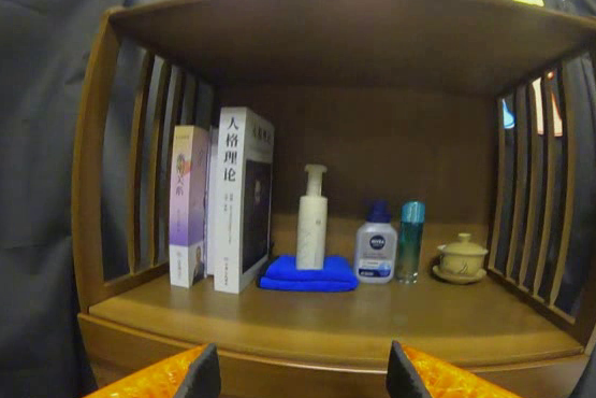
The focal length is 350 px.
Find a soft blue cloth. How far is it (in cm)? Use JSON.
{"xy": [284, 279], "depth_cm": 46.8}
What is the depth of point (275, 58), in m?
0.472
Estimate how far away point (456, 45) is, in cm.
37.1
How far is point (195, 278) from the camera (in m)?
0.456
